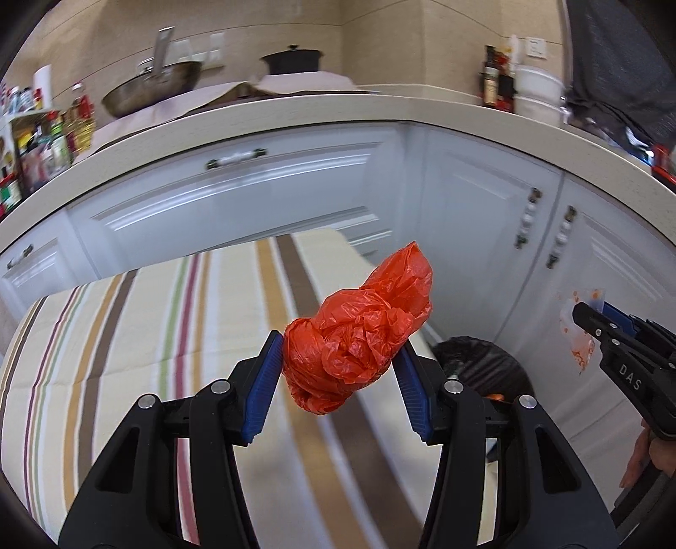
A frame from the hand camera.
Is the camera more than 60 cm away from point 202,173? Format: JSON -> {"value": false}
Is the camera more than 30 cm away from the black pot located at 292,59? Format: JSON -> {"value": true}
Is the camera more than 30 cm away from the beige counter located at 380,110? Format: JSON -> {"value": true}
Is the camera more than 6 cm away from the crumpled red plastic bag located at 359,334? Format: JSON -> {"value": true}
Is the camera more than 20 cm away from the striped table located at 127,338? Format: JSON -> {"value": true}
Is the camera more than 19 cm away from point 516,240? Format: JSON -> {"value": true}
